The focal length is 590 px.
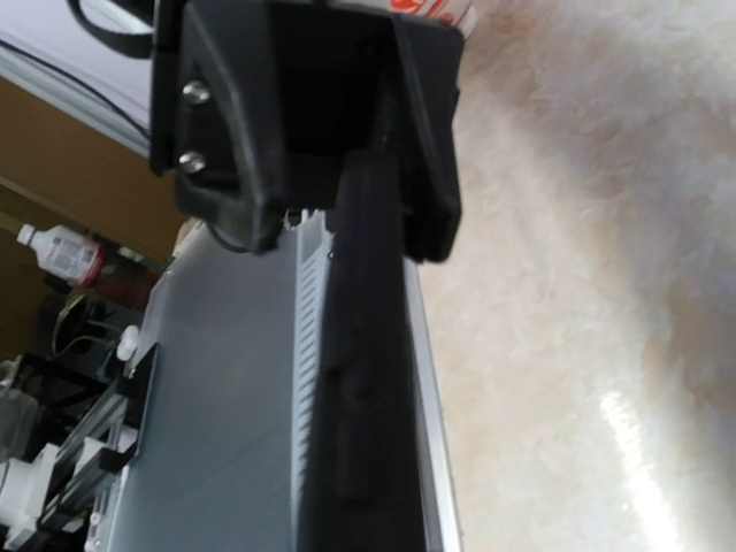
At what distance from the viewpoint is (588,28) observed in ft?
1.11

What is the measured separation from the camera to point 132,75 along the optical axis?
67.9cm

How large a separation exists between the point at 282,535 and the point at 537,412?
0.629ft

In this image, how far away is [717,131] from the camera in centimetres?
23.2

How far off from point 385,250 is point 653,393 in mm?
166

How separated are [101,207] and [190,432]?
1.18m

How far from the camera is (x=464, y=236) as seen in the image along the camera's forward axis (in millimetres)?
345

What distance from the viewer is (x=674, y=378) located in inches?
7.99

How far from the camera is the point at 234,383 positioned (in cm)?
50.7

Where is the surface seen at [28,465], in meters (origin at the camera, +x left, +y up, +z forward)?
(0.549, -0.310, 0.861)

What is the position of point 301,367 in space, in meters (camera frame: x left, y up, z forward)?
(0.044, -0.066, 0.423)

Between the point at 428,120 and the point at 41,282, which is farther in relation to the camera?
the point at 41,282

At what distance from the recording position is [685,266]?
8.62 inches

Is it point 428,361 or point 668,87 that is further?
point 428,361

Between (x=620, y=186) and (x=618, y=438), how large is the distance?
0.396 ft

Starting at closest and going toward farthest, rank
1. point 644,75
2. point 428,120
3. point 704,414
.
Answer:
point 428,120 → point 704,414 → point 644,75

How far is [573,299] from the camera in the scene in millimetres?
259

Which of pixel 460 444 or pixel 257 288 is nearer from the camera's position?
pixel 460 444

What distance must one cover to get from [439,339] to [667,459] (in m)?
0.15

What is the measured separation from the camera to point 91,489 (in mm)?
699

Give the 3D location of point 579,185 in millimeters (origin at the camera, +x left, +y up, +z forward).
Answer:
(-111, 46, 287)

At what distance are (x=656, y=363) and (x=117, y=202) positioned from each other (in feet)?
5.10

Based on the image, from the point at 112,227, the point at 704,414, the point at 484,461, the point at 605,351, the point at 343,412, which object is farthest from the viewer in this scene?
the point at 112,227
